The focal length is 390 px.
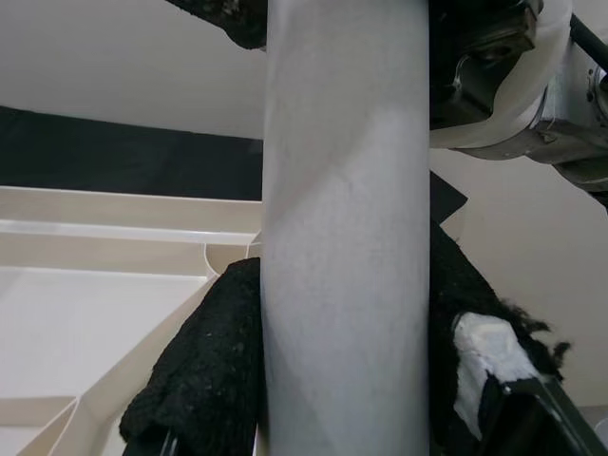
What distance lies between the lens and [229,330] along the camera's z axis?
0.065 metres

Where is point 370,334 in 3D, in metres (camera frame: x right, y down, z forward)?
(0.010, 0.017, 0.064)

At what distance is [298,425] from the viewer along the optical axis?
0.065 metres

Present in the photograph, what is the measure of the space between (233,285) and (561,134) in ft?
0.603

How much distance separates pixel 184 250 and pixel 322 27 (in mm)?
244

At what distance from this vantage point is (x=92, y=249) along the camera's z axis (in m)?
0.289

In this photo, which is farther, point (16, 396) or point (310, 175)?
point (16, 396)

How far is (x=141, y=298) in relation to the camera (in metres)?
0.266

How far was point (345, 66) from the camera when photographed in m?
0.070

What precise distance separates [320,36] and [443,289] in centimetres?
5.2

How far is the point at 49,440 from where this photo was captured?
0.642 feet

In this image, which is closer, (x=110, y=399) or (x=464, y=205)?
(x=110, y=399)

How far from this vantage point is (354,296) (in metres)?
0.064

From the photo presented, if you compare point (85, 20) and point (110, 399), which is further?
point (85, 20)

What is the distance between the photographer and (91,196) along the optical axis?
0.312 meters

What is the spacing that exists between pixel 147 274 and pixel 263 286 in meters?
0.237

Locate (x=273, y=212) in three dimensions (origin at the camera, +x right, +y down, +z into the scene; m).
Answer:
(-0.007, -0.004, 0.074)

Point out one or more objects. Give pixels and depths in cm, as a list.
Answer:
- leg [347, 238]: 6.6 cm
